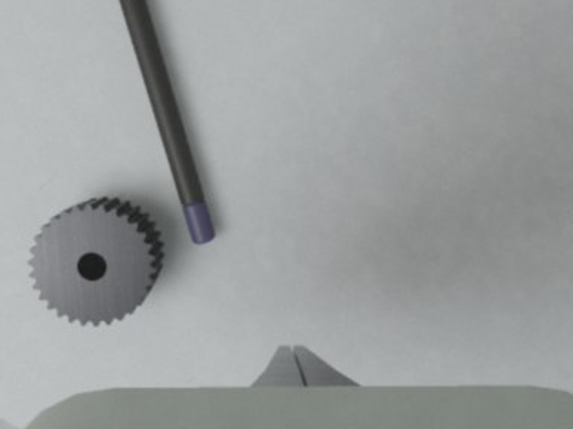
Along the approach direction, how far is the pen at (x=142, y=36) past the fingertips, in centimetres?
roughly 2.8 centimetres
Find the gripper displacement, left-right and up-down in the camera view, that aligns it with the pen at (x=142, y=36). Report lengths in centimetres.
4.0 centimetres to the left, 8.6 centimetres up
my fingertips and the gear at (x=83, y=275): how far apart, in centimetres?
roughly 6.3 centimetres
Question for the scene: gripper goes 9 centimetres ahead in its facing direction — is pixel (x=139, y=342) still beyond it? Reply YES or NO.
NO
Looking at the image, does pixel (x=406, y=253) sit to the right of the end effector? Reply YES or NO.
YES
Going 8 centimetres along the direction the fingers point: short of pixel (x=406, y=253) still? Reply YES or NO.
NO
can u tell if pixel (x=139, y=342) is left or right of gripper
left
